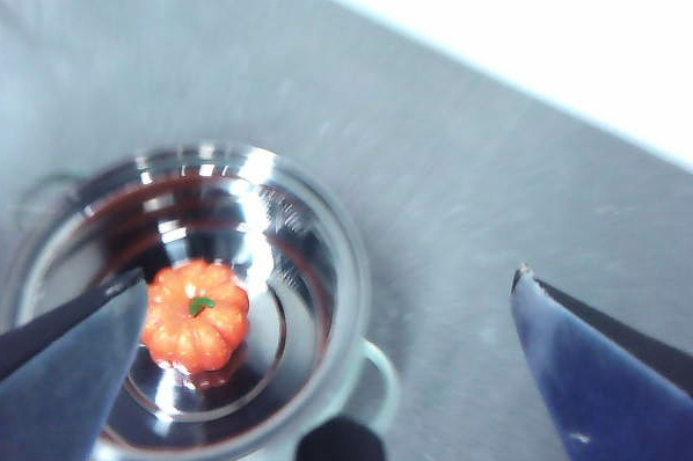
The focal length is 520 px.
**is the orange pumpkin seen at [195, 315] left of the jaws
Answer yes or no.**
yes

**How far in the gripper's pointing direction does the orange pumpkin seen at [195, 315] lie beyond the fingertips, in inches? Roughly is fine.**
Close to 7 in.

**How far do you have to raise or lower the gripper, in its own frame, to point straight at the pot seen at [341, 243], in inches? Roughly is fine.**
Move 4 in down.

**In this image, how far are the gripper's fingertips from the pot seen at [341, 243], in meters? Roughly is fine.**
About 0.25 m straight-line.

